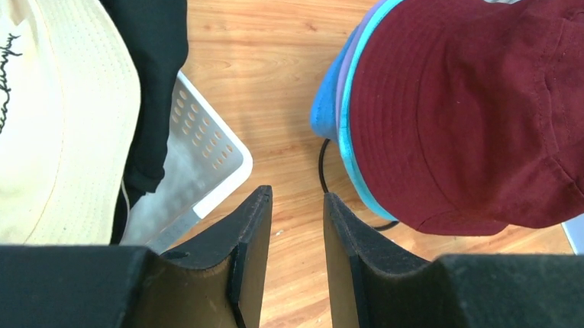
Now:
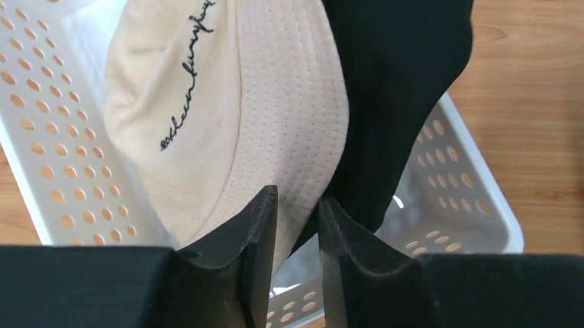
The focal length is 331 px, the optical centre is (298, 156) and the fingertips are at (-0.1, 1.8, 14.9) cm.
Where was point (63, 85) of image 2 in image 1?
out of view
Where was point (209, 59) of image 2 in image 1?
[22, 76]
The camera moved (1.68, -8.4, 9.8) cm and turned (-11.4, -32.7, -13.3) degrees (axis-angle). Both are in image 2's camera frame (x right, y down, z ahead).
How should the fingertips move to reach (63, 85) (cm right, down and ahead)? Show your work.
Same point in image 1: out of view, so can't triangulate
Estimated depth: about 22.6 cm
Right of the camera: about -16.3 cm
Down from the camera: about -5.0 cm
From the fingertips = (right, down, depth) - fingertips = (-16.3, -5.0, 22.6) - (-0.1, 1.8, 14.9) = (-16.2, -6.8, 7.7) cm
Between the fingers? no
